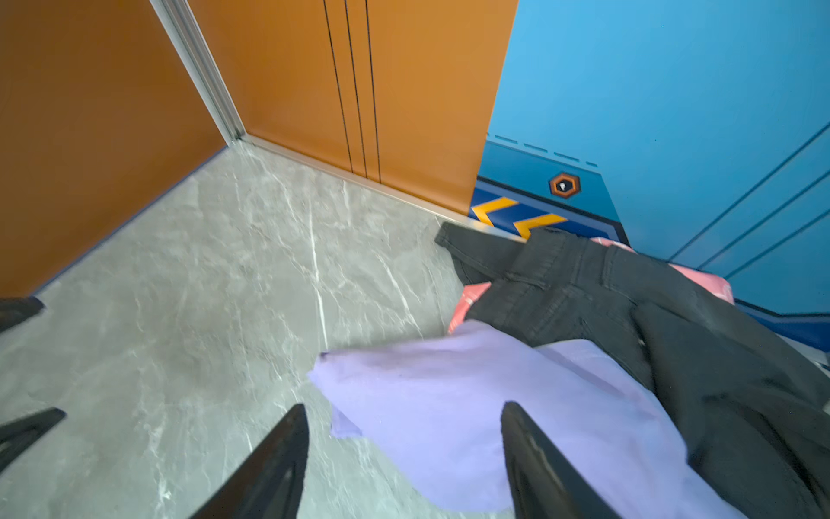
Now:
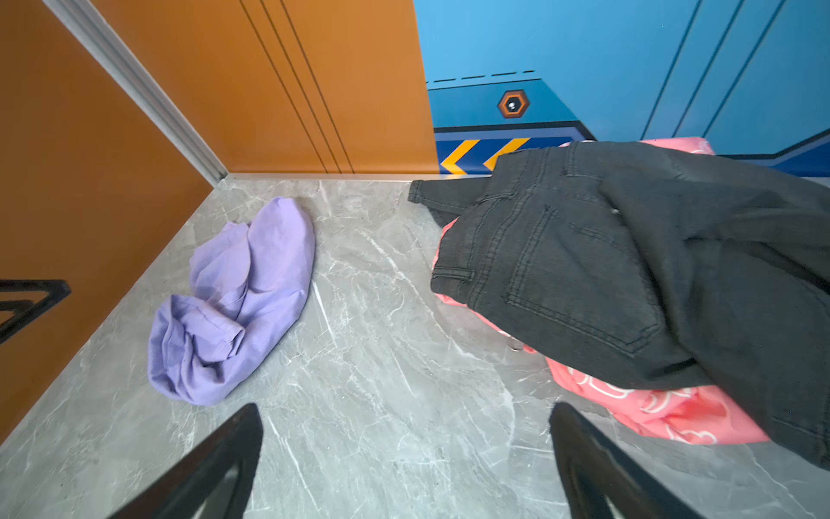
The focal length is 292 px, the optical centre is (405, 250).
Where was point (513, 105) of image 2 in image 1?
[564, 186]
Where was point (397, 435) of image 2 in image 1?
[379, 495]
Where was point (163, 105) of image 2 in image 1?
[196, 45]
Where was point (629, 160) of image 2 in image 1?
[662, 288]
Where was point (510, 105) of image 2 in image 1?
[561, 185]
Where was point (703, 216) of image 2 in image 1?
[723, 381]
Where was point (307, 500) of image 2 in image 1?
out of view
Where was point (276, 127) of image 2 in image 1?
[314, 112]
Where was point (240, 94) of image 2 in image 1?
[286, 67]
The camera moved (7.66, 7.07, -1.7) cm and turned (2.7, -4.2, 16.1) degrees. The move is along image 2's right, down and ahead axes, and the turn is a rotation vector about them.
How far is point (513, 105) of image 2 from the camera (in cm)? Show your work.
Match in image 1: (564, 186)
Lens distortion: small, but non-square pixels can throw off triangulation
Estimated depth ≈ 45.8 cm
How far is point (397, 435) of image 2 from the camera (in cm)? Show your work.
Match in image 1: (379, 495)
Lens distortion: small, but non-square pixels can throw off triangulation
Estimated depth ≈ 33.0 cm
